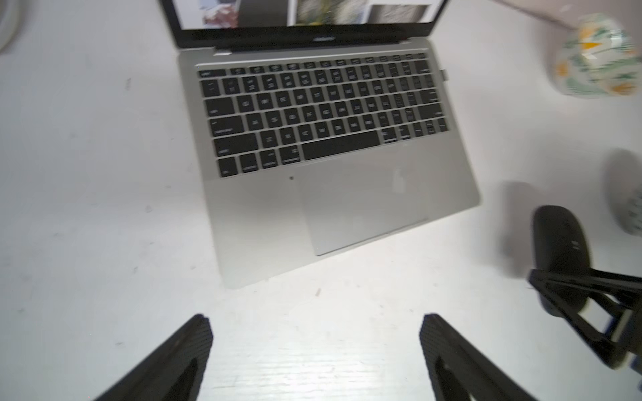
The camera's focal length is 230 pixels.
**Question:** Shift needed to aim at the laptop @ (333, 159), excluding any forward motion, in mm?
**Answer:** 17 right, 11 up

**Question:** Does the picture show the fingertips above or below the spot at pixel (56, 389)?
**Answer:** above

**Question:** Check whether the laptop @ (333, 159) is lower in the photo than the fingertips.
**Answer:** no

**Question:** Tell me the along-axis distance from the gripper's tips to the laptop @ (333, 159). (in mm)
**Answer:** 170

